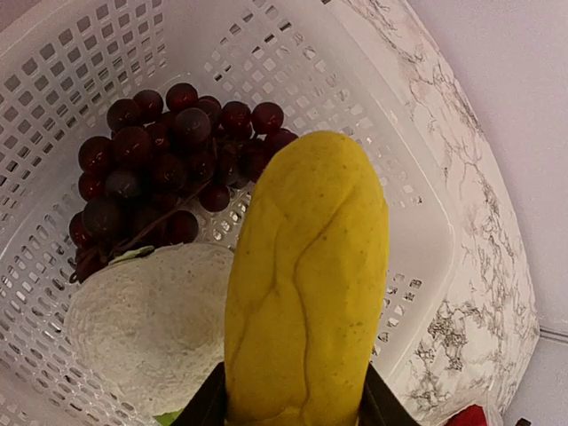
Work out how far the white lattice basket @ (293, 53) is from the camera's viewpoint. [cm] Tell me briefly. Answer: The white lattice basket @ (293, 53) has a depth from the camera of 15.0 centimeters.
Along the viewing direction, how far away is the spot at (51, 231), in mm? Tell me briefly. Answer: The spot at (51, 231) lies at roughly 158 millimeters from the camera.
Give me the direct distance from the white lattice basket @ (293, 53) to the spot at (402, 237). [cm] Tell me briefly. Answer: Between the white lattice basket @ (293, 53) and the spot at (402, 237), the distance is 14.3 centimeters.
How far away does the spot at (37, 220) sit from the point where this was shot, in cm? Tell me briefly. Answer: The z-distance from the camera to the spot at (37, 220) is 15.2 centimeters.
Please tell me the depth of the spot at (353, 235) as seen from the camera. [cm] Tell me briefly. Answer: The spot at (353, 235) is at a depth of 6.5 centimeters.
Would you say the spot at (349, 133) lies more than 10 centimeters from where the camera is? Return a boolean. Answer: true
